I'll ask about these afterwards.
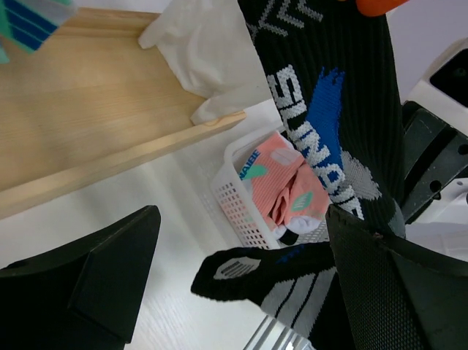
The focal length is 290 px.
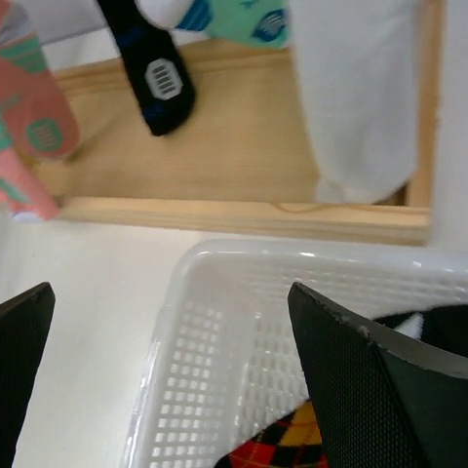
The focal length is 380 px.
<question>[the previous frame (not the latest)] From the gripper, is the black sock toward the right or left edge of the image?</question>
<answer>right</answer>
